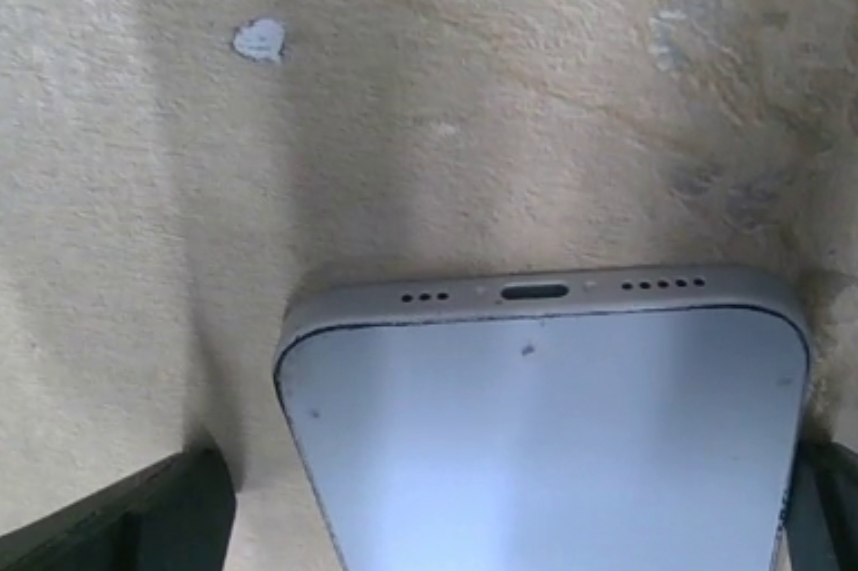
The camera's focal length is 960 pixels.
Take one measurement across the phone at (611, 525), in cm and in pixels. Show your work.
Real span ≈ 6.9 cm
Edges: (331, 532), (778, 522)
Span in the image = √((778 - 331)² + (532 - 522)²) = 447 px
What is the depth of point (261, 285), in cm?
12.3
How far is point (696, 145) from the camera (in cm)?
11.0
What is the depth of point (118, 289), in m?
0.122
